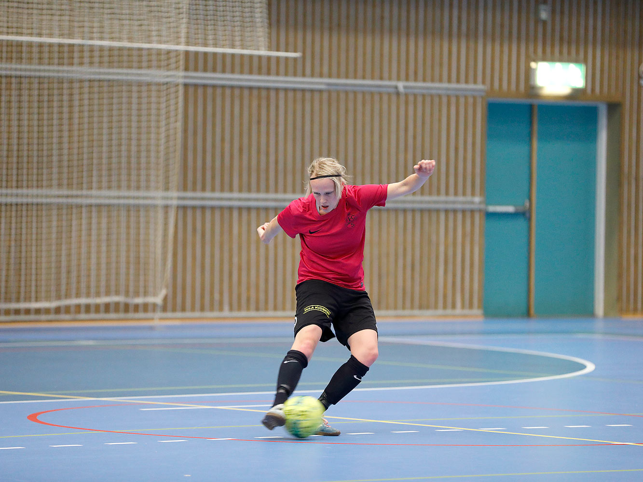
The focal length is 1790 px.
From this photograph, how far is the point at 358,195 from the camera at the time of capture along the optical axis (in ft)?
34.1

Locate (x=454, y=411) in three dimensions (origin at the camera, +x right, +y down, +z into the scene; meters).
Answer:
(0.87, 1.12, 11.78)

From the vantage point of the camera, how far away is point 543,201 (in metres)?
30.1

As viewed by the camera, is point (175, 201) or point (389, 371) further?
point (175, 201)

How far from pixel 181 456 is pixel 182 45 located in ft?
48.7

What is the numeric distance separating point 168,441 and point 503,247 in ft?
68.0

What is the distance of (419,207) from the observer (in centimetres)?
2866

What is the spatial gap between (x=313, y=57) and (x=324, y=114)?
2.96 feet

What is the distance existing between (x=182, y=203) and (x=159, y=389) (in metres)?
13.1

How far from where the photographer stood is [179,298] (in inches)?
1048

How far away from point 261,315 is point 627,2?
8558mm

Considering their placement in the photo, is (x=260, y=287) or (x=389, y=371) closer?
(x=389, y=371)

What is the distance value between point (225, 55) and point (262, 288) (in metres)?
3.59

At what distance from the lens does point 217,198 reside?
26.8 metres

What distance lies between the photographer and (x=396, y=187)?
10.4m

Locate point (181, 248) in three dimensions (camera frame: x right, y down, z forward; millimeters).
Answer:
(-2076, 118, 26602)

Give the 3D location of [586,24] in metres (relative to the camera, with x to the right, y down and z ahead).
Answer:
(4.42, -3.61, 29.87)

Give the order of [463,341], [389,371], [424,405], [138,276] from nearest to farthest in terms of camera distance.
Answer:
[424,405], [389,371], [463,341], [138,276]

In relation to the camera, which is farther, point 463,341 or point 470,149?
point 470,149

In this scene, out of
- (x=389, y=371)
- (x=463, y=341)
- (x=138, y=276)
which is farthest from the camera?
(x=138, y=276)

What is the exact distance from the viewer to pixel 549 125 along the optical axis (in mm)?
30206

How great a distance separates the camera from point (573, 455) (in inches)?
353

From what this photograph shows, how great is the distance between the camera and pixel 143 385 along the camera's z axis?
14.0 m
